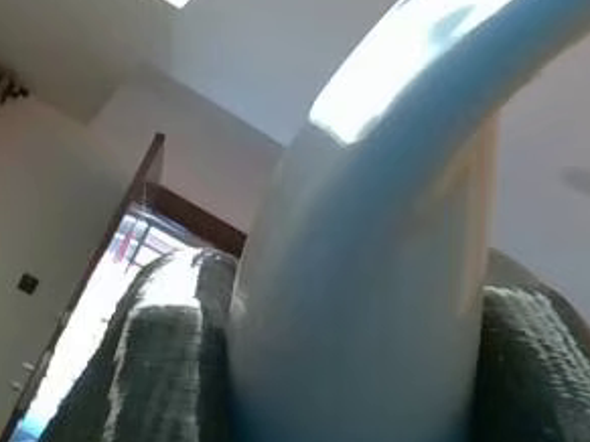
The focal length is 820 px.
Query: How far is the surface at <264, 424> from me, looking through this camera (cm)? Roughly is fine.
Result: 7 centimetres
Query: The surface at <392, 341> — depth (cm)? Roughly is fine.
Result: 6 centimetres
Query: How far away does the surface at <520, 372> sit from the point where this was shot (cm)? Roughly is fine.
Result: 7 centimetres
